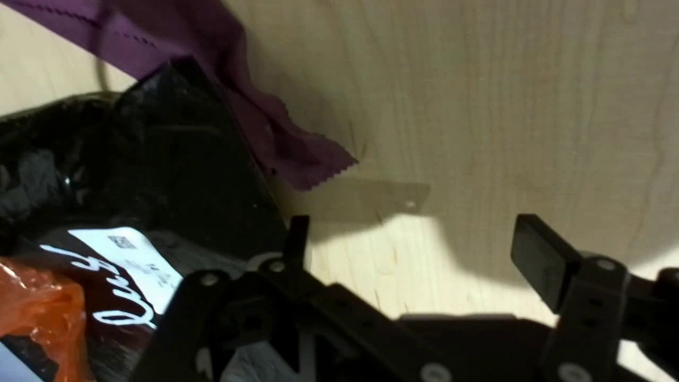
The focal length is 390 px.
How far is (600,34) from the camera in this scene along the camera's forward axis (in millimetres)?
145

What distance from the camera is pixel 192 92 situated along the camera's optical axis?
6.79 inches

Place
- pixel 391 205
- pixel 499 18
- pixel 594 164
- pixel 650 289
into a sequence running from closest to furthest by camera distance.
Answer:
pixel 650 289
pixel 499 18
pixel 594 164
pixel 391 205

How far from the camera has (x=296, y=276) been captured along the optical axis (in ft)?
0.364

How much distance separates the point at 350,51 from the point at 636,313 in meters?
0.136

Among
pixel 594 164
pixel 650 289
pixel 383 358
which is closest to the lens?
pixel 383 358

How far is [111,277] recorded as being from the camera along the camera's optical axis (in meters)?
0.252

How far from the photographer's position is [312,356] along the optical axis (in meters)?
0.099

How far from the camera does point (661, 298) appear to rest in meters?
0.110

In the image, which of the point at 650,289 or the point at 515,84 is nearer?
the point at 650,289

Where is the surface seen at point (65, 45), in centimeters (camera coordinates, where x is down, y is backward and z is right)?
(-7.2, -19.1, -13.6)

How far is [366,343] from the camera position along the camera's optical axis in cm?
7.9

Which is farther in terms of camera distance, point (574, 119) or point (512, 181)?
point (512, 181)

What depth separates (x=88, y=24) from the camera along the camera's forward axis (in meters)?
0.174

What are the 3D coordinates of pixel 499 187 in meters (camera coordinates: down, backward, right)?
(-0.002, -0.188, 0.076)

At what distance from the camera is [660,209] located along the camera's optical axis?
0.178 m

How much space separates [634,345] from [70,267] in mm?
345

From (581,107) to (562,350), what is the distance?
12.1 cm

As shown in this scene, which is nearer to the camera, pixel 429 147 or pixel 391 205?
pixel 429 147

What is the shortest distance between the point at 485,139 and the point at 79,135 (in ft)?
0.646

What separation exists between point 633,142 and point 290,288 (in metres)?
0.156

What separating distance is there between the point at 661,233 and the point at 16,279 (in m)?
0.368

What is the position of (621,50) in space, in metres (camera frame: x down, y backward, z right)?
(-0.053, -0.146, 0.105)
